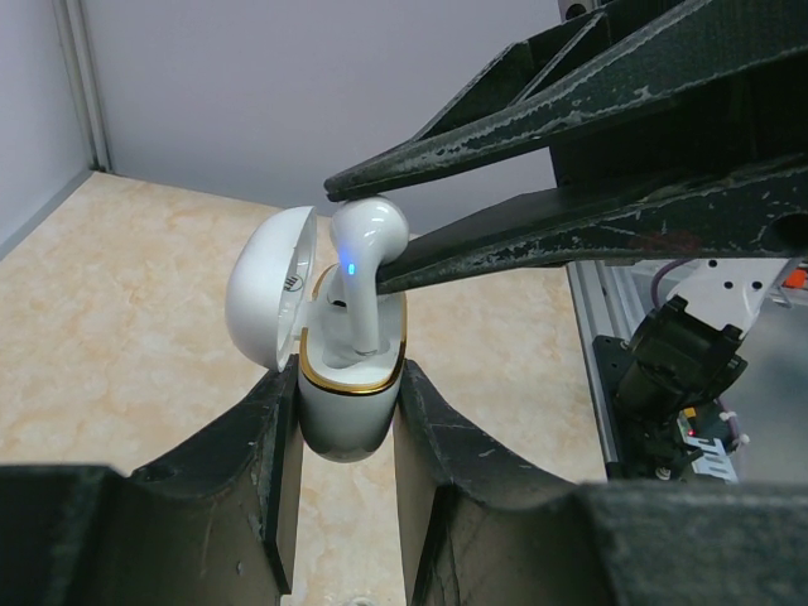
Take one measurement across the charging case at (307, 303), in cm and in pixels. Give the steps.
True size ≈ 5.1 cm
Opposite edges: (255, 231), (390, 417)
Apparent size = √((390 − 255)² + (417 − 231)²) = 230 px
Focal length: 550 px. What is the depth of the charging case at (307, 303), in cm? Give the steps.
Depth = focal length × true size / apparent size = 550 × 5.1 / 230 = 12.2 cm
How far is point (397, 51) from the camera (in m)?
0.691
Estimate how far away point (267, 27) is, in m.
0.698
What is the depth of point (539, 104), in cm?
9.8
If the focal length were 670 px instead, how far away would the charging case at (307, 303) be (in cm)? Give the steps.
Depth = focal length × true size / apparent size = 670 × 5.1 / 230 = 14.9 cm
